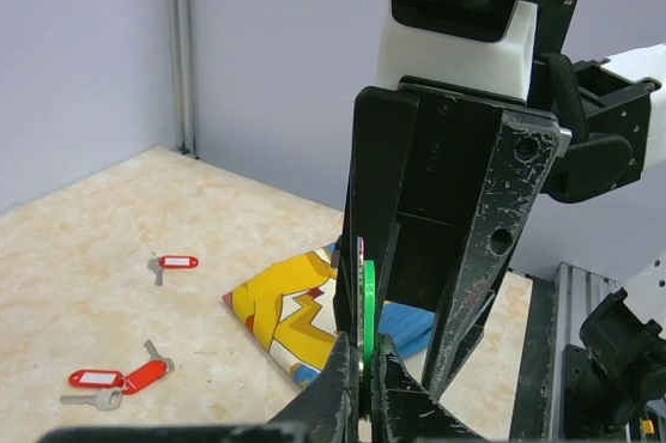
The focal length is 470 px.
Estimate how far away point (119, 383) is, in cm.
45.1
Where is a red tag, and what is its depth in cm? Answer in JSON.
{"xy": [86, 377], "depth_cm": 44.8}
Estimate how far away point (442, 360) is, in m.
0.165
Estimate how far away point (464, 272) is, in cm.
16.4
